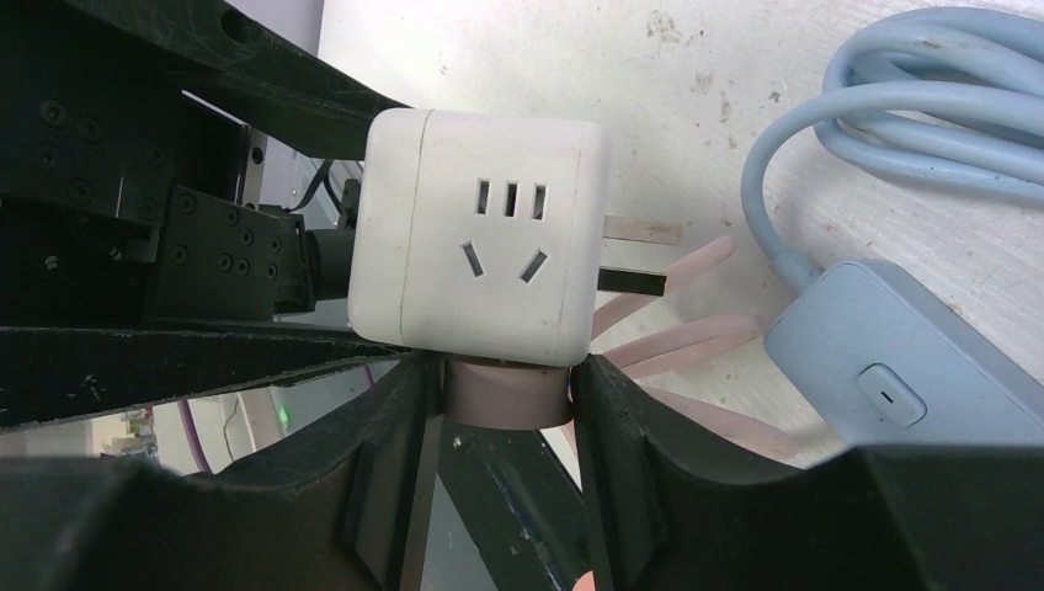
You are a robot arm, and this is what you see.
(1) What gripper opening do I need for the white cube socket in m?
Solution: 0.056 metres
